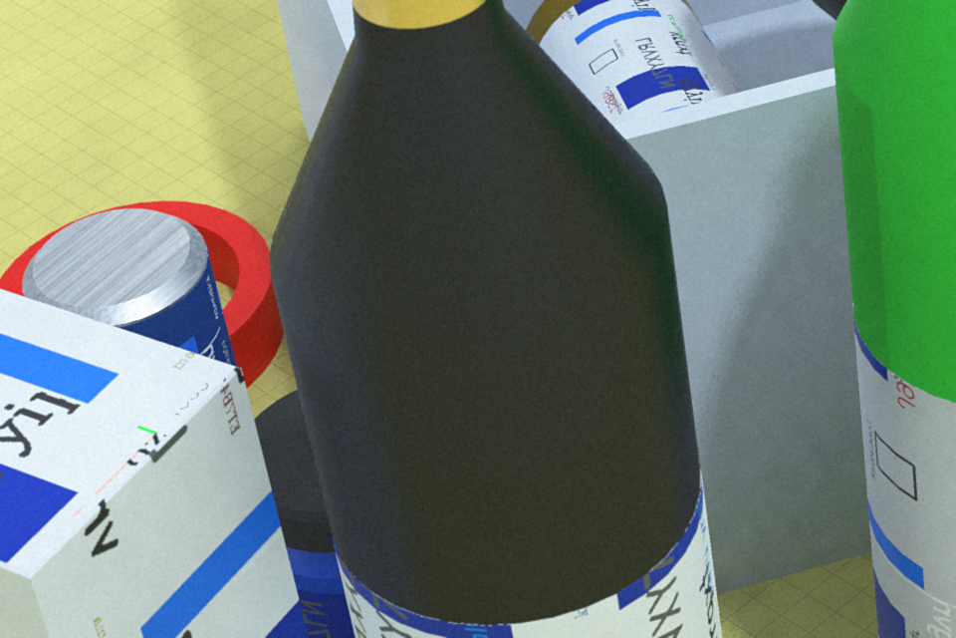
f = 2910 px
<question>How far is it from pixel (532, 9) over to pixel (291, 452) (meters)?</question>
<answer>0.338</answer>
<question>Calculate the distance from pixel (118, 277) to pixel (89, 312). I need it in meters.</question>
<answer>0.015</answer>
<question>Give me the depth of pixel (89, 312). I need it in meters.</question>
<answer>0.799</answer>
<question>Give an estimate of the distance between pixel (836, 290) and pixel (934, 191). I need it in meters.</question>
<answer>0.162</answer>
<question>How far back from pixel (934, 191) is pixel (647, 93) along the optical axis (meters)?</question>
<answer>0.310</answer>
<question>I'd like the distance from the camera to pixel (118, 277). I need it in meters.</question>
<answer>0.808</answer>
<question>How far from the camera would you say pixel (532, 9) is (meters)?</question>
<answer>1.081</answer>
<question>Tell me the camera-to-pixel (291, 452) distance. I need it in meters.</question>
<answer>0.787</answer>
